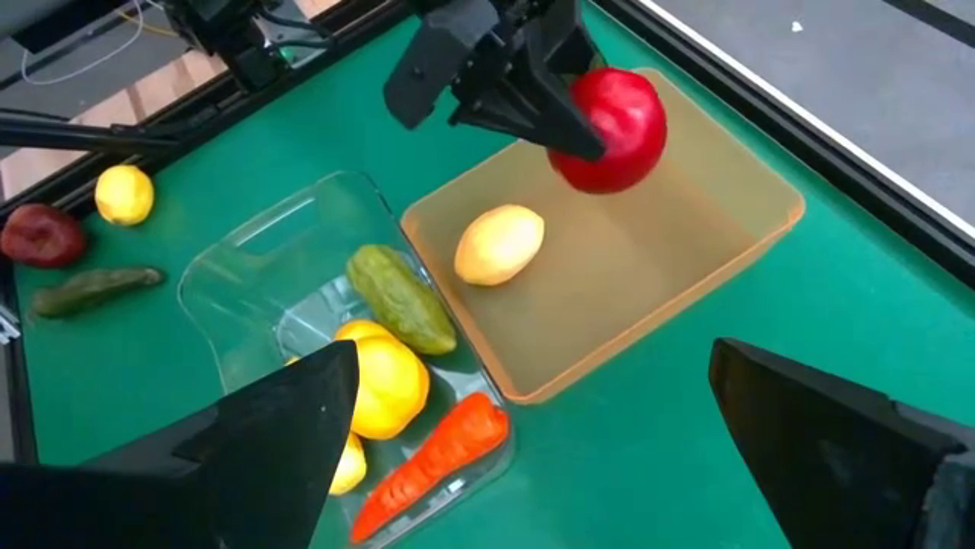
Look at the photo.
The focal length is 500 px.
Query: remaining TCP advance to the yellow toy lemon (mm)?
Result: 281
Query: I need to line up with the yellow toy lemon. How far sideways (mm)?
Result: left by 9
